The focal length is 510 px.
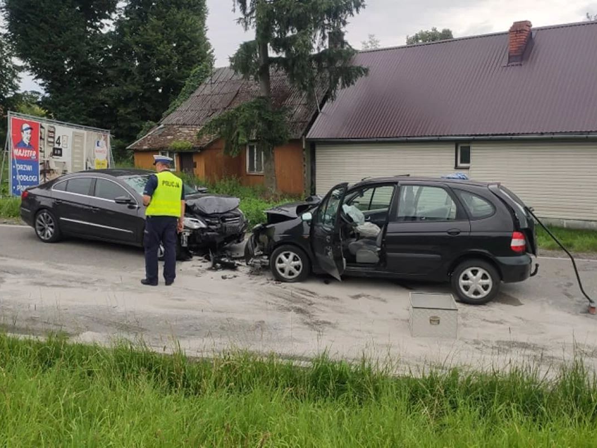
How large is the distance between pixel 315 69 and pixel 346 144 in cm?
289

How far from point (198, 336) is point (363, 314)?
2.12m

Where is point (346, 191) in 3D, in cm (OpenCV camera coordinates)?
(68, -46, 733)

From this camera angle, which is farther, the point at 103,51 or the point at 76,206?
the point at 103,51

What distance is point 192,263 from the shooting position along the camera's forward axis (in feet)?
29.9

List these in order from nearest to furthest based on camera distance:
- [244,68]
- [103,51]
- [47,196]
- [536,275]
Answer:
[536,275], [47,196], [244,68], [103,51]

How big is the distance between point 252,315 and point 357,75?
42.7 feet

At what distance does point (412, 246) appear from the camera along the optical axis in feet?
23.2

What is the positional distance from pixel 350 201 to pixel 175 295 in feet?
9.40

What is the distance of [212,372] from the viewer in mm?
4170

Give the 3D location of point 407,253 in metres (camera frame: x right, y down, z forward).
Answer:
(1.52, 0.41, 7.08)

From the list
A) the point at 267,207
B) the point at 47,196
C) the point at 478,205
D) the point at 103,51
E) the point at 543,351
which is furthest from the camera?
the point at 103,51

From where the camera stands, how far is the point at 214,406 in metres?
3.56

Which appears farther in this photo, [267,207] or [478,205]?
[267,207]

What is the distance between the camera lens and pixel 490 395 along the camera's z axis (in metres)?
3.95

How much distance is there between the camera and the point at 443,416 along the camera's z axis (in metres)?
3.67

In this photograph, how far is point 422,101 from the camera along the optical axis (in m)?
17.9

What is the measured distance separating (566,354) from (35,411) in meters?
4.89

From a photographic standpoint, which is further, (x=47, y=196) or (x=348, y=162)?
(x=348, y=162)

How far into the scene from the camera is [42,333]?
17.5 ft

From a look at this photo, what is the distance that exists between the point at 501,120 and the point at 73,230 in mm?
12846

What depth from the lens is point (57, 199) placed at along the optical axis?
1009 centimetres

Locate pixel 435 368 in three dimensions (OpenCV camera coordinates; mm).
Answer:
(1145, 1208, 4256)
